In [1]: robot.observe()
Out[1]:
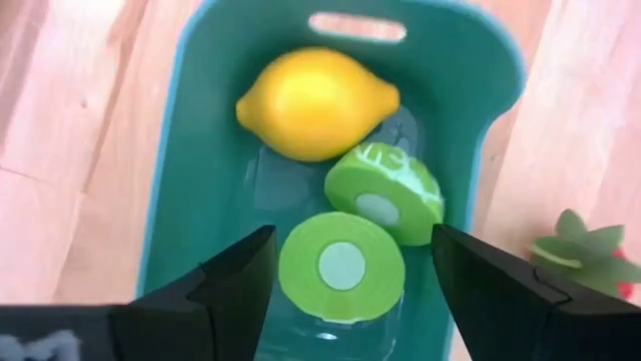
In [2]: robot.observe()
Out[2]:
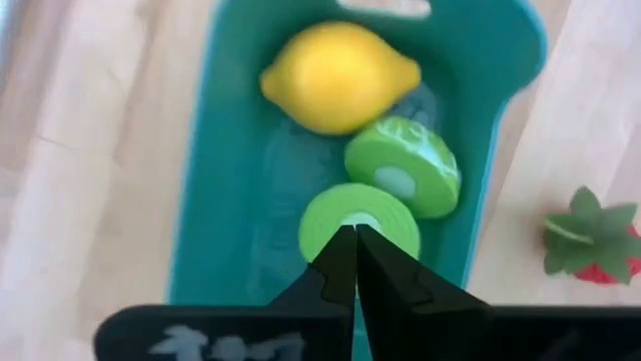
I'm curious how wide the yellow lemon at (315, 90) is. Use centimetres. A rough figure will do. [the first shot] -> 4
